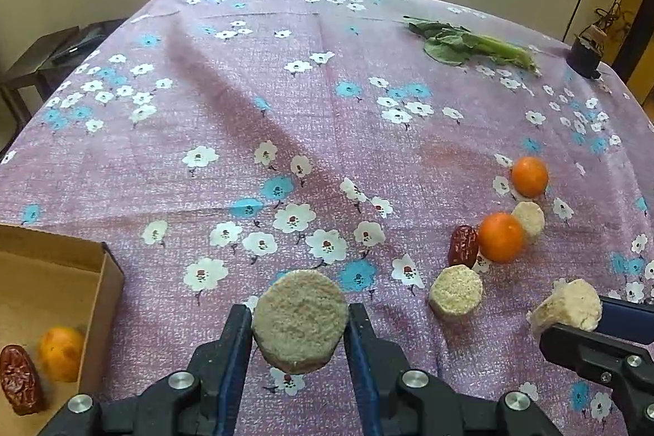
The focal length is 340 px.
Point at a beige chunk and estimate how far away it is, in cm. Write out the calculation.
Position in the image: (300, 317)
Opposite edges: (274, 366), (322, 275)
Span in pixels = √((322 - 274)² + (366 - 275)²) = 103 px
True span ≈ 3.3 cm
Distance from the camera = focal length × true span / span in pixels = 340 × 3.3 / 103 = 10.9 cm
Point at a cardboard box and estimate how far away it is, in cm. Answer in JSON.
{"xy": [24, 282], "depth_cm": 18.7}
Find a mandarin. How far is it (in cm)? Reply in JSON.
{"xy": [502, 237], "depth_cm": 19.5}
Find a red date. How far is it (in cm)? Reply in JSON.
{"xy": [465, 244], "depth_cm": 19.6}
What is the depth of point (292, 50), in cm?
34.7
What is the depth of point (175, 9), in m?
0.407
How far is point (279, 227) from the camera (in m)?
0.226
